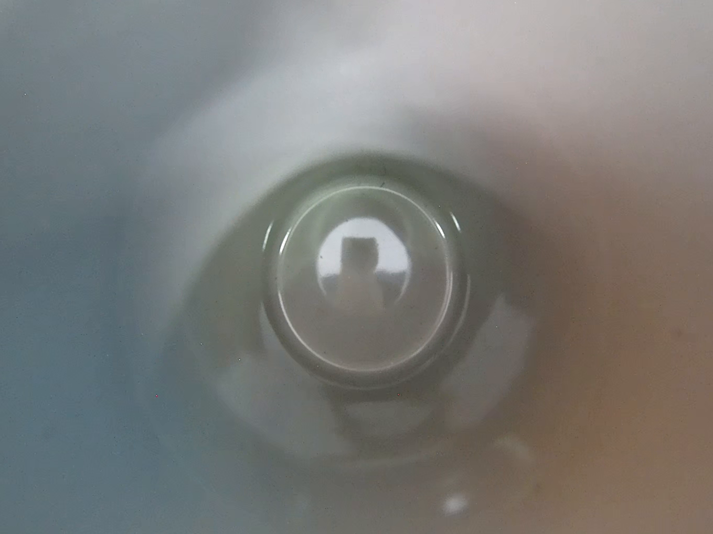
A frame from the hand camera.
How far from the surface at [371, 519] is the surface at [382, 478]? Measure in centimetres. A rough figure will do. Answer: 1
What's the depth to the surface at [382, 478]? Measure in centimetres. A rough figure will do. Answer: 8
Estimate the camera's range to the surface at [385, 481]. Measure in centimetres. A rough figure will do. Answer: 8
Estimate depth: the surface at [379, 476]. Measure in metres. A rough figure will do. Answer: 0.08
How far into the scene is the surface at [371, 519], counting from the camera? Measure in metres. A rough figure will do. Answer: 0.07
